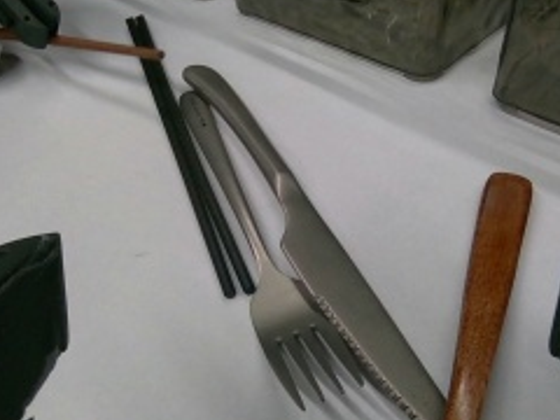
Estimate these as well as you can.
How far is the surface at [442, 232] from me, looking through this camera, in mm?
The surface at [442, 232] sits about 185 mm away.
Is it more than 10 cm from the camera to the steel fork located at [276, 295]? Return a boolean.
true
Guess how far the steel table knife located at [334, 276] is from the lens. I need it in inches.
Close to 6.9 in.
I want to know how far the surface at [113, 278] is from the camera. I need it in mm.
Maybe 194 mm.
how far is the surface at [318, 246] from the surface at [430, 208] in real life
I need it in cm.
Around 4.5 cm.
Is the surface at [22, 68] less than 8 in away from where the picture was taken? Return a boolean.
false
